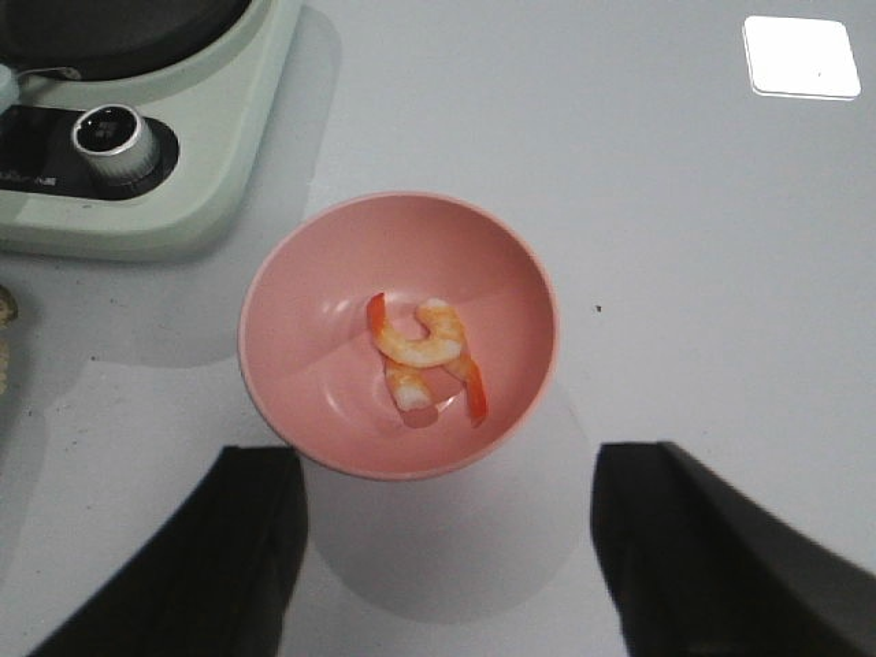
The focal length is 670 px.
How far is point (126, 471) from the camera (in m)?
0.316
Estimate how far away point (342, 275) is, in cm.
32.9
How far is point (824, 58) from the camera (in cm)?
43.7
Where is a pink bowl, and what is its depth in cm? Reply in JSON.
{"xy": [415, 247], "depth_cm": 33.1}
